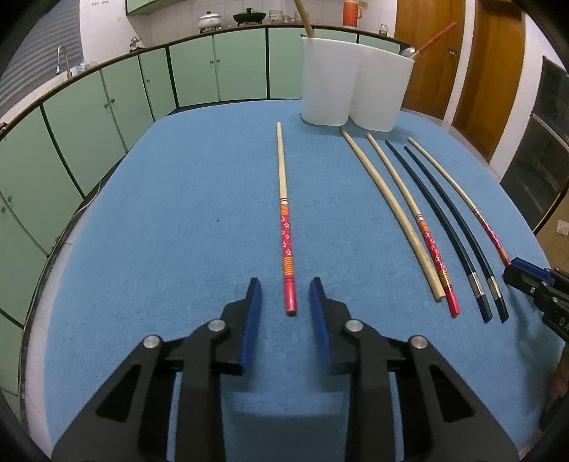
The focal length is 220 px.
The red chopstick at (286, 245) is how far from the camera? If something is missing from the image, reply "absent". 141 mm
